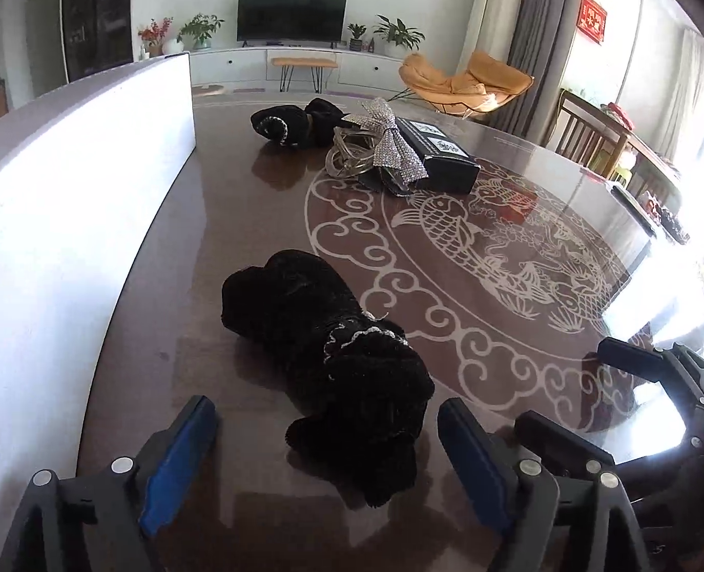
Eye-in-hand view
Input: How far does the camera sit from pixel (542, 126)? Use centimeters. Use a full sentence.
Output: Looking through the camera, pixel (542, 126) is about 189.5 centimeters away.
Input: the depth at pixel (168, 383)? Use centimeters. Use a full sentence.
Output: From the lens, pixel (168, 383) is about 11.5 centimeters away.
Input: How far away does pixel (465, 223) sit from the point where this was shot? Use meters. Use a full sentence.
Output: The estimated depth of pixel (465, 223) from the camera is 0.235 meters.
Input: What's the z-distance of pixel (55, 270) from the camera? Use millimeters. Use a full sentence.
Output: From the viewpoint of this photo, pixel (55, 270) is 80 millimeters away.
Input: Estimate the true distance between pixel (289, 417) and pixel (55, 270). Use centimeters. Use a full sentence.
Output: In the real scene, pixel (289, 417) and pixel (55, 270) are separated by 11.4 centimeters, point to point.
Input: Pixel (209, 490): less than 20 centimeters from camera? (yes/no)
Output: Yes.
